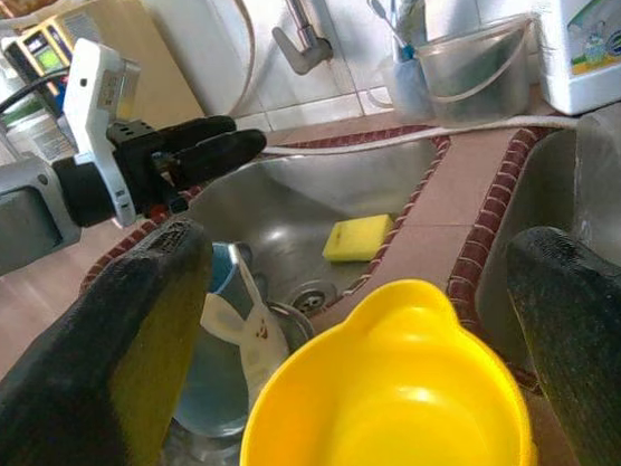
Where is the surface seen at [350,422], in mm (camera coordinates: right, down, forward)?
(19, 90, 215)

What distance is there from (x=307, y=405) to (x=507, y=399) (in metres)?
0.09

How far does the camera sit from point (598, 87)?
1.306 feet

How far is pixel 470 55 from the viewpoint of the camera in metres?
0.42

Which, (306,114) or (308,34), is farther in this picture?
(306,114)

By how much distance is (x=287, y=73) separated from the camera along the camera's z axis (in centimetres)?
68.9

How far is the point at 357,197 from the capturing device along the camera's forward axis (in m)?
0.65

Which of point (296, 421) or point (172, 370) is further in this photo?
point (296, 421)

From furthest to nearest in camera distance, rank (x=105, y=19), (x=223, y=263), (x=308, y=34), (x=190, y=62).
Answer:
(x=190, y=62) → (x=105, y=19) → (x=308, y=34) → (x=223, y=263)

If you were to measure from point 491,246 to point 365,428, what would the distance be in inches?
7.32

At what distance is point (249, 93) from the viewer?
2.478 feet

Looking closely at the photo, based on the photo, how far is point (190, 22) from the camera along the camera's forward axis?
28.58 inches

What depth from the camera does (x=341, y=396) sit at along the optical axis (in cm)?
21.8

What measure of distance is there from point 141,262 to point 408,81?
1.657ft

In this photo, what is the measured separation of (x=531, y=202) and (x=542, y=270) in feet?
1.19

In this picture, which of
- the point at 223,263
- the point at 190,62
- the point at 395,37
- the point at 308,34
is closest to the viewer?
the point at 223,263

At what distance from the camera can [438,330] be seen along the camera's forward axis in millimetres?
206

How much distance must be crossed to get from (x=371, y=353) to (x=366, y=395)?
0.064ft

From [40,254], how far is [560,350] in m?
0.28

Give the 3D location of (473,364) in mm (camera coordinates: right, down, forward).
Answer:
(67, 54, 185)

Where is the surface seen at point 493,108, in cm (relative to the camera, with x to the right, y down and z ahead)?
(18.5, -12.6, 44.3)

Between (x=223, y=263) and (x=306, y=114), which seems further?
(x=306, y=114)

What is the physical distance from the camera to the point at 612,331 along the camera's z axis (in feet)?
0.21
